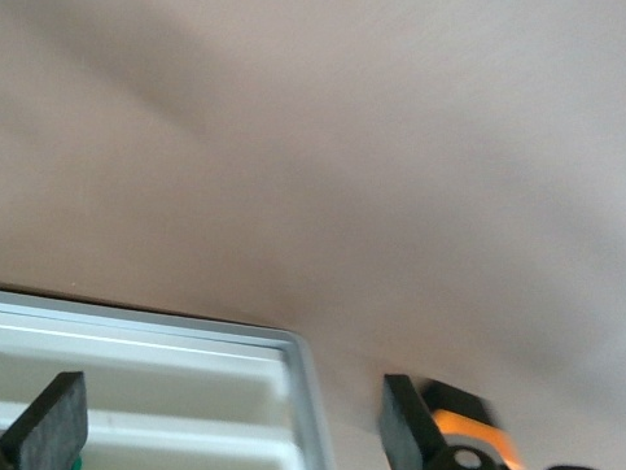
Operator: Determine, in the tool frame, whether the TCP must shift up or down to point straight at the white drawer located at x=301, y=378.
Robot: For pointing at the white drawer located at x=301, y=378, the required vertical shift in gripper coordinates is down.
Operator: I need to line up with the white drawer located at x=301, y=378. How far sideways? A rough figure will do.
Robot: Roughly 35 mm right for the white drawer located at x=301, y=378.
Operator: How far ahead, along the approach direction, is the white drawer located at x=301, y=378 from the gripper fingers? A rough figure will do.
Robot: 184 mm forward.
